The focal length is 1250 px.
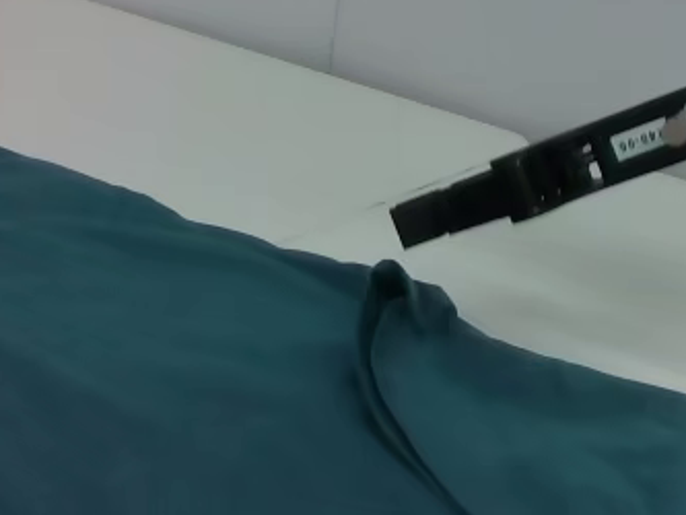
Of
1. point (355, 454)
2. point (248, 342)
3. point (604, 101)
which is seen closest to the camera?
point (355, 454)

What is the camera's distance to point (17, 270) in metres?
0.56

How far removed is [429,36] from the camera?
3.156 ft

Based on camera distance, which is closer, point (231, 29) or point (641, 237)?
point (641, 237)

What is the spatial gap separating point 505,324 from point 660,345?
0.07m

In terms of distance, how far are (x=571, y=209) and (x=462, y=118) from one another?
19.5 centimetres

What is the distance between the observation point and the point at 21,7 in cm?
105.7

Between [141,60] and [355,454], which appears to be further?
[141,60]

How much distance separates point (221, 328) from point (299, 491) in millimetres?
123

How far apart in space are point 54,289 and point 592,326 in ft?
0.82

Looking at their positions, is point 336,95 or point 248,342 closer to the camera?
point 248,342

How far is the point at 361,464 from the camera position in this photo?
1.480ft

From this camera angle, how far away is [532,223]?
0.73 metres

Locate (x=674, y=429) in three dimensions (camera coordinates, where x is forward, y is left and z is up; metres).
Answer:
(0.478, -0.126, -0.066)

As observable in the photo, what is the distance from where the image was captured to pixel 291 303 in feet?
1.85

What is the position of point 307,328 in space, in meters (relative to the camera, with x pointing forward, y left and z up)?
(0.546, 0.015, -0.031)

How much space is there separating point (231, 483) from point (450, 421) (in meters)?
0.10

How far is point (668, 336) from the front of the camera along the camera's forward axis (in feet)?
1.98

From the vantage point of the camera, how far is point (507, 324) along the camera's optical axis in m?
0.59

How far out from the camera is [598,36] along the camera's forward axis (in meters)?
0.89

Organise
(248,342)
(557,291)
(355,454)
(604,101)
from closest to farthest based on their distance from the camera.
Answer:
(355,454)
(248,342)
(557,291)
(604,101)

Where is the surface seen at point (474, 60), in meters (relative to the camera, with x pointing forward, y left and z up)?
(0.945, -0.100, 0.150)

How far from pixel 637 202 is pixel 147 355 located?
401 millimetres
